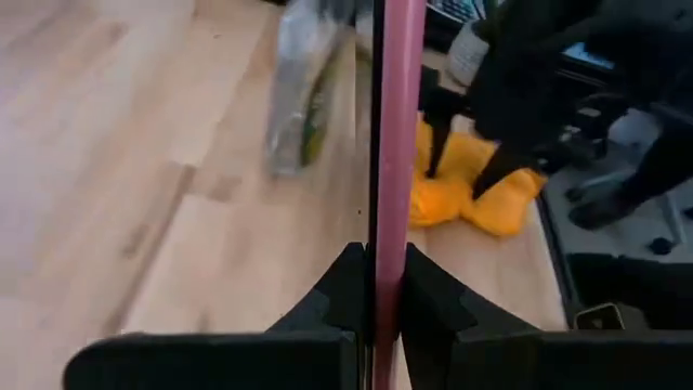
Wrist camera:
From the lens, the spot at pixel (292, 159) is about 33.9 centimeters away.
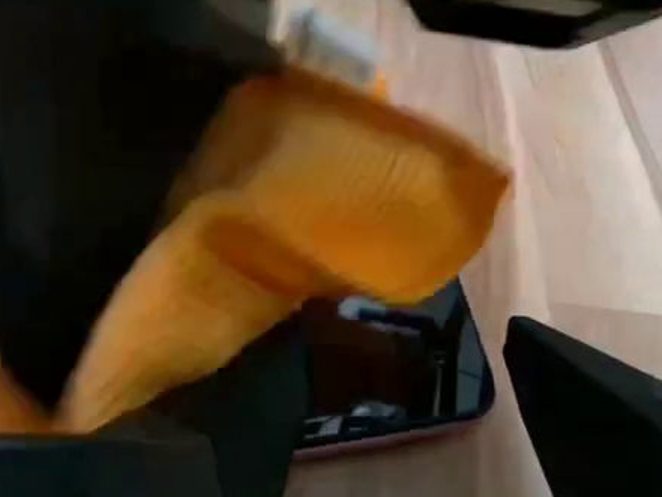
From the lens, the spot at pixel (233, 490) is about 6.8 centimeters away.
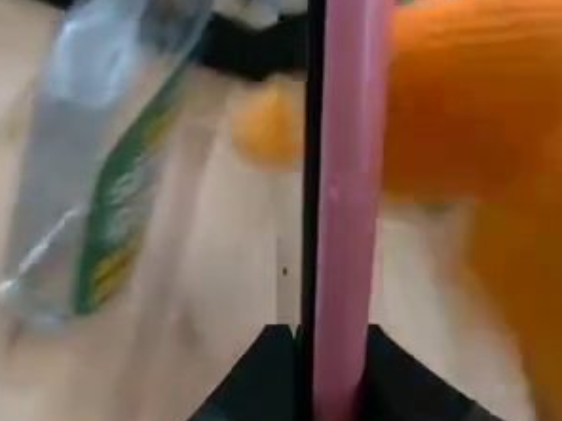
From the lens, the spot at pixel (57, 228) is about 26.4 centimeters away.
